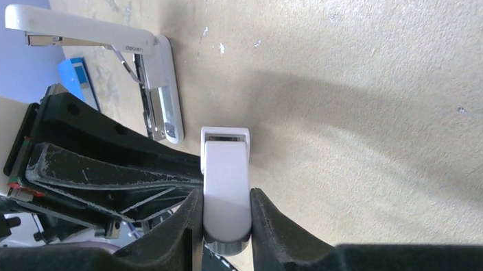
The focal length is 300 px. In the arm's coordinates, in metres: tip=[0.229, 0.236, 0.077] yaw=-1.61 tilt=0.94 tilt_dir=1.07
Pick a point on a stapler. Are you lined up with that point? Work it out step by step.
Stapler: at (51, 27)
Going straight down, the gripper lands at: (312, 151)
Error right in the picture ≈ -0.157 m
Error up in the picture ≈ 0.066 m
Picture right, in the arm's axes = (cos(yaw), sin(yaw)) = (cos(-1.61), sin(-1.61)) = (-0.039, -0.999)
Picture up, in the arm's axes = (-sin(yaw), cos(yaw)) = (0.999, -0.039)
Move = error right · picture right + error up · picture up = -0.157 · (-0.039, -0.999) + 0.066 · (0.999, -0.039) = (0.072, 0.154) m
New position = tip + move = (0.229, 0.236) + (0.072, 0.154) = (0.301, 0.390) m
Distance to move = √(0.072² + 0.154²) = 0.170 m
Lined up (within 0.02 m)? 0.170 ≥ 0.02, so no
